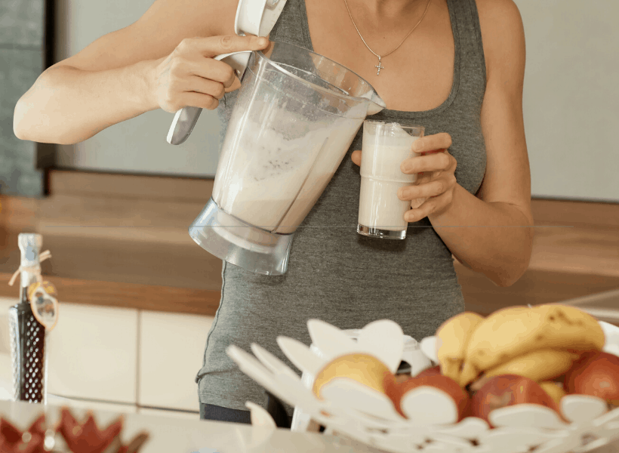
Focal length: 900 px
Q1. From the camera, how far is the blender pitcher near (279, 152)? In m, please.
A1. 1.060 m

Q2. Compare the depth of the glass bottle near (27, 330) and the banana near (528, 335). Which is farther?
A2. the glass bottle

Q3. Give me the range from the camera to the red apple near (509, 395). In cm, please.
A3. 76.3 cm

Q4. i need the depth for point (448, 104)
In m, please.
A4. 1.340 m

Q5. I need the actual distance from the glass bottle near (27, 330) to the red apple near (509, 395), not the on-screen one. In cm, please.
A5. 69.4 cm

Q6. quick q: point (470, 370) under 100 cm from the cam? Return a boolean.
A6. true

